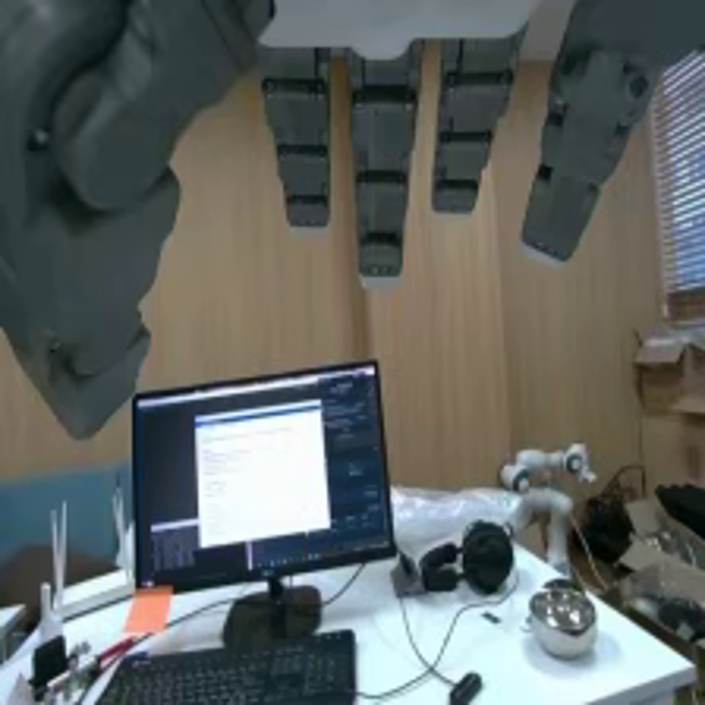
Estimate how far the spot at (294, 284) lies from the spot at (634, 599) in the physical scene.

2.1 m

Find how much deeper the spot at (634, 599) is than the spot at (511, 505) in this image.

0.8 m

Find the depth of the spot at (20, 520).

2.2 m

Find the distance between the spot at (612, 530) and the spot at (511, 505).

2.1 m

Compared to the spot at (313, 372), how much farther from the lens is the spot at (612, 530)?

1.8 m

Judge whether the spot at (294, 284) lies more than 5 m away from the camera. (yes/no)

No

